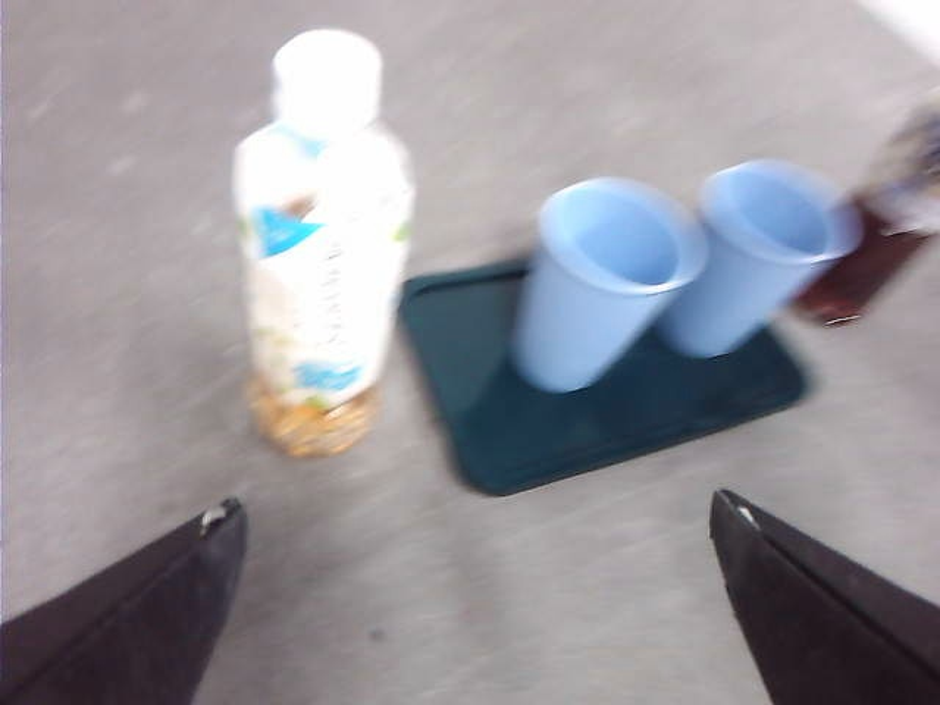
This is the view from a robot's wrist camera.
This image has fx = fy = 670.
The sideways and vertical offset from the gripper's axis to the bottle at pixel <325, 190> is 2 in to the left and 2 in up.
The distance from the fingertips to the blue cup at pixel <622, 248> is 12 in.
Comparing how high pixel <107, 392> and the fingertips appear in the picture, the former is higher.
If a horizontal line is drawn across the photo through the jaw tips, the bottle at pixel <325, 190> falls above it.
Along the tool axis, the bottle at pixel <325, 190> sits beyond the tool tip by 5 in.
